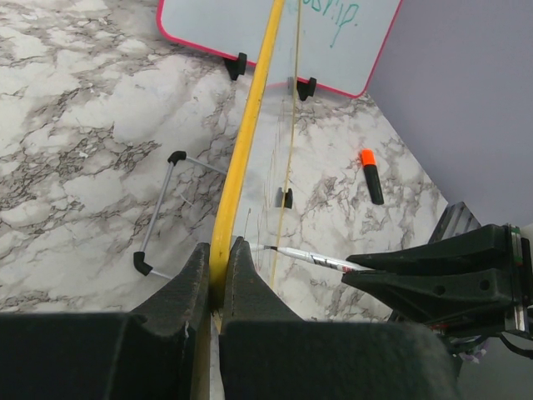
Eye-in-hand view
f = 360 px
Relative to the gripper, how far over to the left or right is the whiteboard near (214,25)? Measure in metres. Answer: 0.023 left
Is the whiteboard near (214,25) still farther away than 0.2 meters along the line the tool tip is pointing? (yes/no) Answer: Yes
